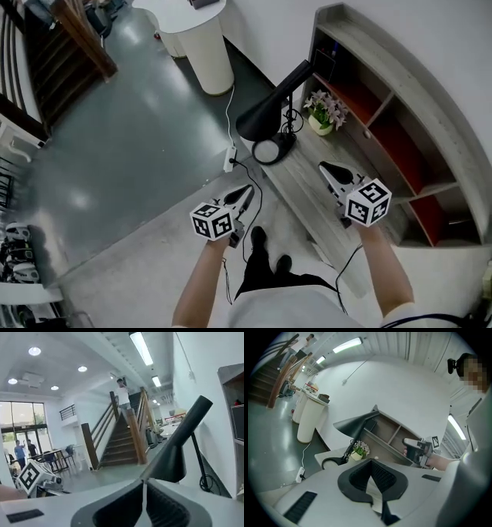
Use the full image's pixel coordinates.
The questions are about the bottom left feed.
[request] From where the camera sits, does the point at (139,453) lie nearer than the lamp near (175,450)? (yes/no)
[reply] no
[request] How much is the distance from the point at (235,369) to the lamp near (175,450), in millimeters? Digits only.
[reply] 361
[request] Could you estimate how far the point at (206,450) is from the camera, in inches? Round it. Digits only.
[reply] 54
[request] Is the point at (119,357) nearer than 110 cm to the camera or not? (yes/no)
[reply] no
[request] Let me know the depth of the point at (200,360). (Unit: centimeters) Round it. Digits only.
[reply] 73
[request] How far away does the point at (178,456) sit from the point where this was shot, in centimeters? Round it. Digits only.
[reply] 29
